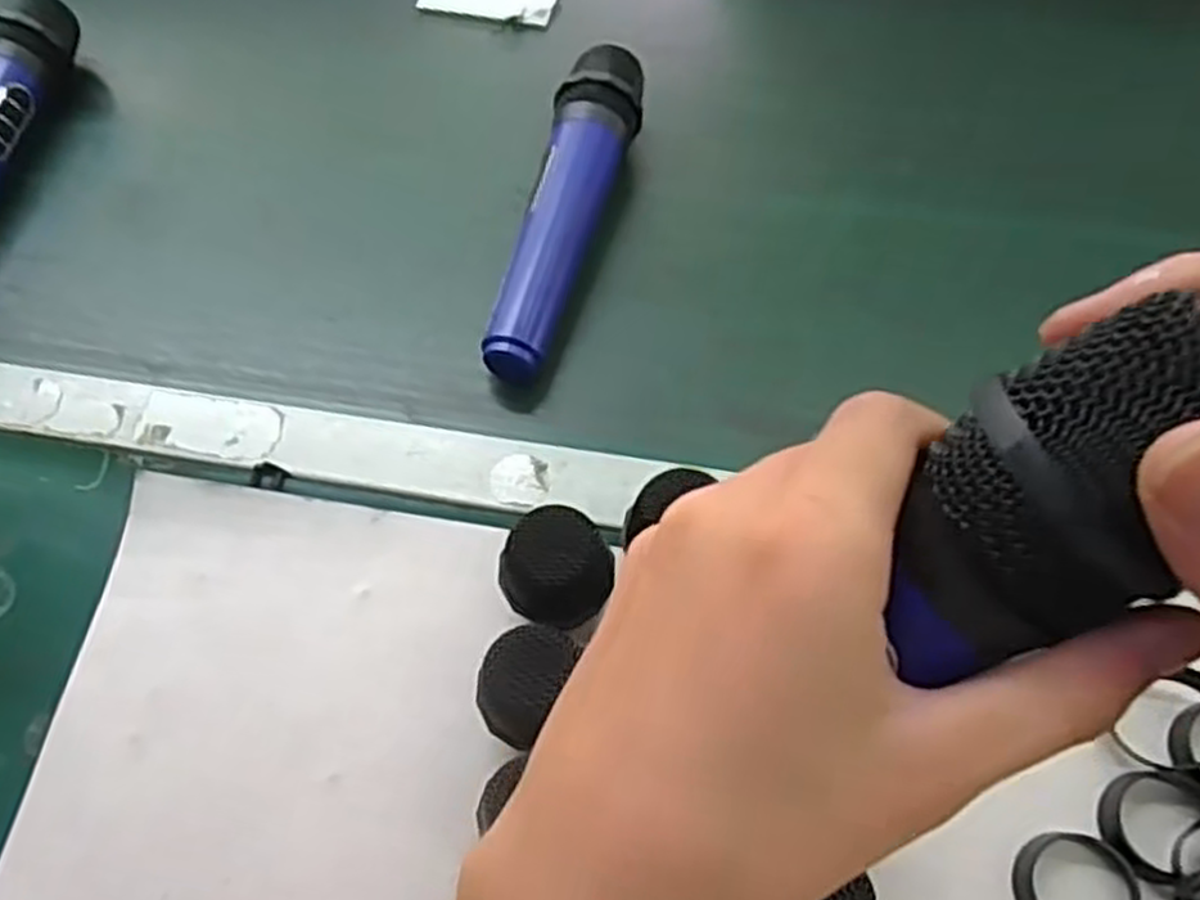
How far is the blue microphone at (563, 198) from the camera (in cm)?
50.6
